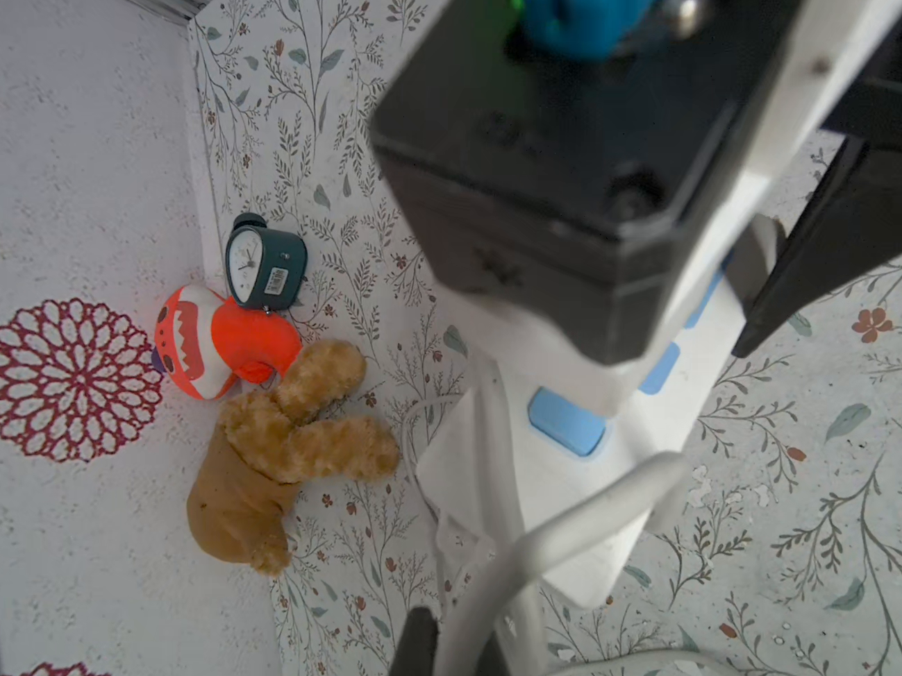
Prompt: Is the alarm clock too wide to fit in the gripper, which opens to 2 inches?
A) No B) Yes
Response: B) Yes

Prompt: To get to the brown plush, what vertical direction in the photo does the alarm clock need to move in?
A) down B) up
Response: A) down

